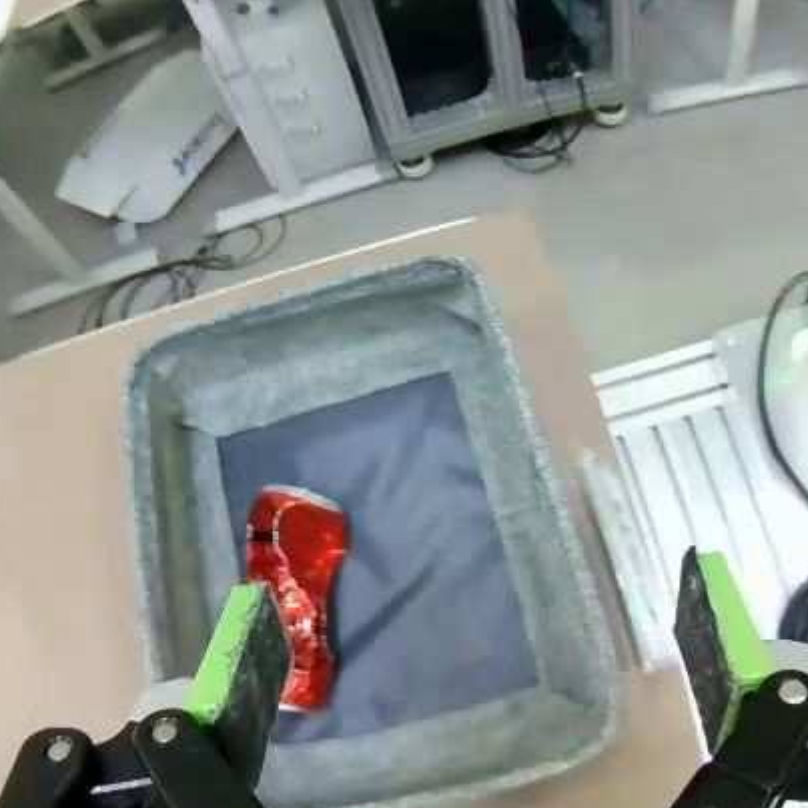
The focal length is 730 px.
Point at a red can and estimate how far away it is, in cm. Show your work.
Location: (297, 570)
Edges: (297, 488), (297, 708)
Apparent size = 708 - 488 = 220 px
True size ≈ 12.4 cm
Distance from the camera = focal length · true size / apparent size = 730 · 12.4 / 220 = 41.1 cm
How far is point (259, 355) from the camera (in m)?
0.468
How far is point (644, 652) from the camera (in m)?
0.359
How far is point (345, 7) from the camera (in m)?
1.239
